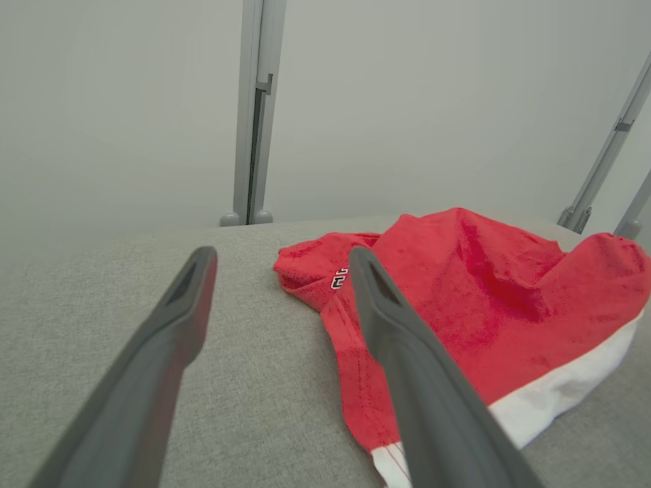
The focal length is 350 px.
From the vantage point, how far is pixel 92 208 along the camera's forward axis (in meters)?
0.545

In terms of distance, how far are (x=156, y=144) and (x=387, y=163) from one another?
1.540 ft

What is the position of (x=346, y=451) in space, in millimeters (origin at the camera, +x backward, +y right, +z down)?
(-183, 11, 108)

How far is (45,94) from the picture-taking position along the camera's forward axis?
444 millimetres

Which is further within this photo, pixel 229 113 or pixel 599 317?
pixel 229 113

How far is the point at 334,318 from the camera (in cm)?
23.3

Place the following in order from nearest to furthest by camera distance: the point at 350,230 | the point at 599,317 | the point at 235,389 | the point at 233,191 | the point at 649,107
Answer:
the point at 235,389
the point at 599,317
the point at 350,230
the point at 233,191
the point at 649,107

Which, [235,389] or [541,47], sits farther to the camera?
[541,47]

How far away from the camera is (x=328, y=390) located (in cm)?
21.2

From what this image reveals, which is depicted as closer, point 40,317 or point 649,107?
point 40,317

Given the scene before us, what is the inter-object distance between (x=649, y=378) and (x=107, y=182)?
0.691m

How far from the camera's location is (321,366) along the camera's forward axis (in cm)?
22.6

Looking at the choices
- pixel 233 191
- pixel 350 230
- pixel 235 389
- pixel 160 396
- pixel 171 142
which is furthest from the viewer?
pixel 233 191

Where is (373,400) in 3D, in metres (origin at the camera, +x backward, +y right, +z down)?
(-0.195, 0.026, 0.086)

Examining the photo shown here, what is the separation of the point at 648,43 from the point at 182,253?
1.296 m

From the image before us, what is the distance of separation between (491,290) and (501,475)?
261 millimetres

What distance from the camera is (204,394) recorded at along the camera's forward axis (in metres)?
0.193

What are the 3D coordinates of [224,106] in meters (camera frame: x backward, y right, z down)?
(-0.563, -0.167, -0.230)

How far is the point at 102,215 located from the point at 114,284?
0.374 metres

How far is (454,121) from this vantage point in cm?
79.4

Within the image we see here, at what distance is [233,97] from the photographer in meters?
0.563

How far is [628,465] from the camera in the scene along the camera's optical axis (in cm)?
21.1

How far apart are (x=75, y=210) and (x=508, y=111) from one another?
3.079 ft
